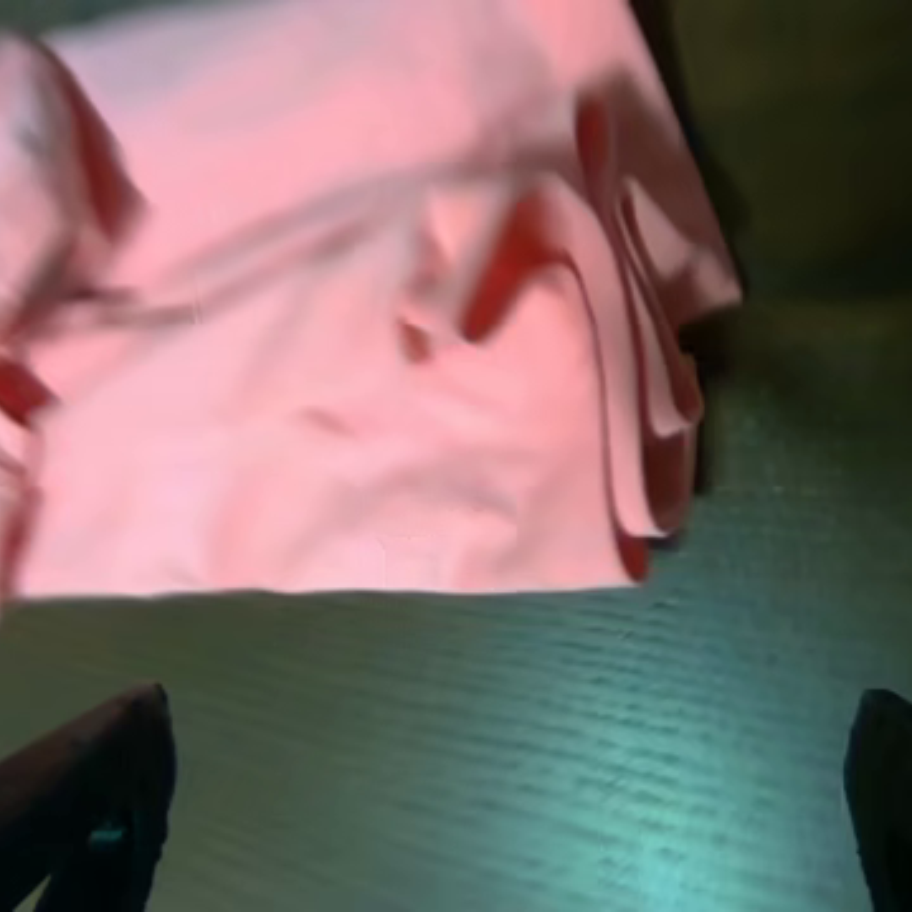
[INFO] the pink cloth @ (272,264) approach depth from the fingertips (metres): 0.128
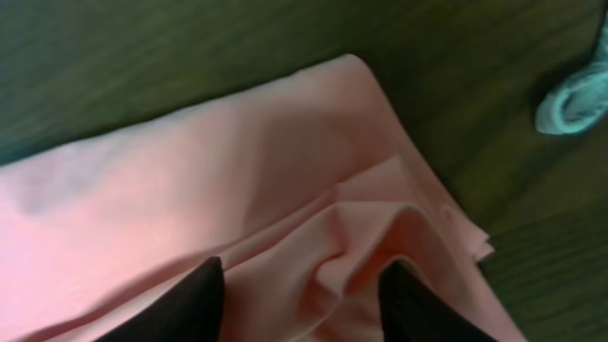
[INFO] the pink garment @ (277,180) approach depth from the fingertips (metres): 0.036
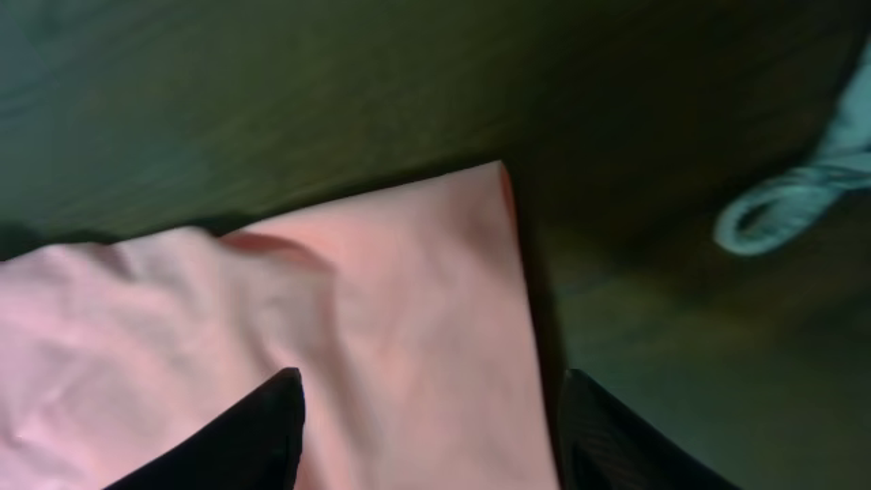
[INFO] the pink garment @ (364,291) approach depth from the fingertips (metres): 0.079
